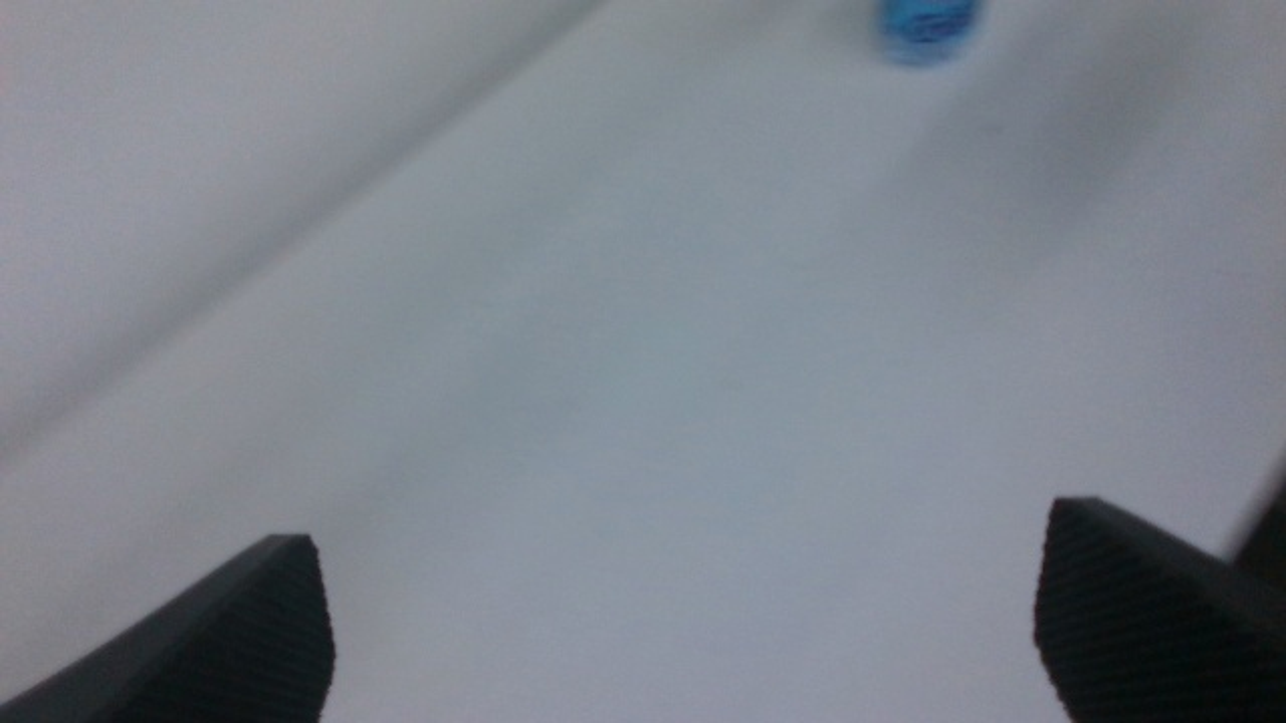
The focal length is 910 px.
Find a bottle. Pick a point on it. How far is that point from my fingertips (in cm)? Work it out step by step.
Where the fingertips would meet: at (681, 585), depth ≈ 11.9 cm
Bottle: at (921, 41), depth ≈ 59.5 cm
Ahead = object depth - fingertip depth = 59.5 - 11.9 = 47.6 cm
Right of the fingertips ≈ 17.1 cm
Down from the fingertips ≈ -24.1 cm
Total distance = √(ahead² + right² + down²) = √(47.6² + 17.1² + (-24.1)²) = 56.0 cm
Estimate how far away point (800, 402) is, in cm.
49.3
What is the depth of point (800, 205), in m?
0.563
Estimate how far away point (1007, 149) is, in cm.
56.3
